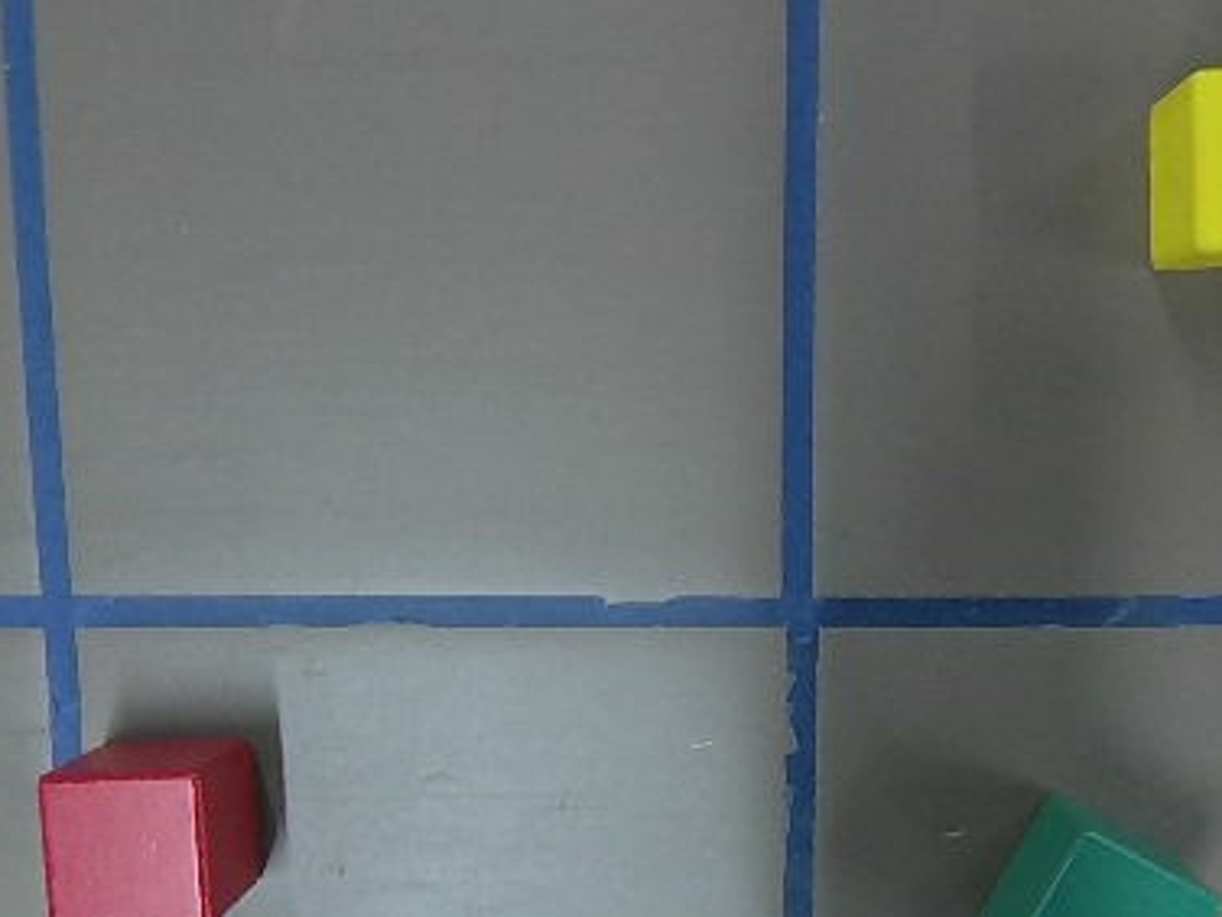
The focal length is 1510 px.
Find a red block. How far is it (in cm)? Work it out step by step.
Location: (151, 827)
Opposite edges: (45, 842), (266, 831)
Size in pixels = sqrt((266 - 45)**2 + (842 - 831)**2) = 221 px
True size ~ 6.8 cm
Depth = focal length * true size / size in pixels = 1510 * 6.8 / 221 = 46.5 cm
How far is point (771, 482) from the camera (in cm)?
47.8
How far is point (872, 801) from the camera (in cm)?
49.3
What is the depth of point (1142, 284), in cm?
46.9
